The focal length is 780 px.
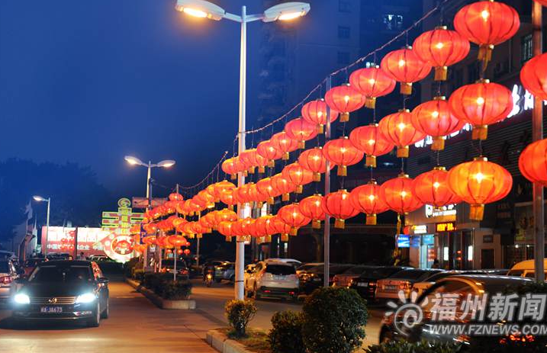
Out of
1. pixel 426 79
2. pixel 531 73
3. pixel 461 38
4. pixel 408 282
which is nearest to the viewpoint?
pixel 531 73

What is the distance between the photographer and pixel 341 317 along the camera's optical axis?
1019cm

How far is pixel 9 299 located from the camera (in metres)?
25.6

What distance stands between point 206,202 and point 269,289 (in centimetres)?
617

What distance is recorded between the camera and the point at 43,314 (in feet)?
62.7

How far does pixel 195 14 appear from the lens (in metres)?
20.3

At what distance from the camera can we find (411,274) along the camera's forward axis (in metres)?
29.3

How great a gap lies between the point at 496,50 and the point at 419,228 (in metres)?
11.7

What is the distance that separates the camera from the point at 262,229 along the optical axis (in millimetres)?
23394

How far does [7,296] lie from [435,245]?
23.3 meters

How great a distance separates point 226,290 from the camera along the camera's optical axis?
44.8m

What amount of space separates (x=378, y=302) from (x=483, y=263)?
8.68 meters

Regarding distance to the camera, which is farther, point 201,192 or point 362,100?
point 201,192

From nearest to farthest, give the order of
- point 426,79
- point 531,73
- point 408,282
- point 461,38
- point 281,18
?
1. point 531,73
2. point 461,38
3. point 281,18
4. point 408,282
5. point 426,79

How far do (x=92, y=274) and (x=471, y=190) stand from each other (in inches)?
505

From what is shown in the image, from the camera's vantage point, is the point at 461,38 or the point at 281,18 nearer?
the point at 461,38

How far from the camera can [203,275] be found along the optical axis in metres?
56.8

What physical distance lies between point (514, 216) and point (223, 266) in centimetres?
2646

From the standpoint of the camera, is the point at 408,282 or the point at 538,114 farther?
the point at 408,282

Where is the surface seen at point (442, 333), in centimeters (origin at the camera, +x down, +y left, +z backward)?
(208, -223, -1036)

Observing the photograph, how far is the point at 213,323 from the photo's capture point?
22.0 metres

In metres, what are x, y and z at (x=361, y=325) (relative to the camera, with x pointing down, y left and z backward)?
(1.98, -1.17, -10.41)

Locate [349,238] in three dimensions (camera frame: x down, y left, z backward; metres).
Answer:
(5.19, -6.34, -65.84)
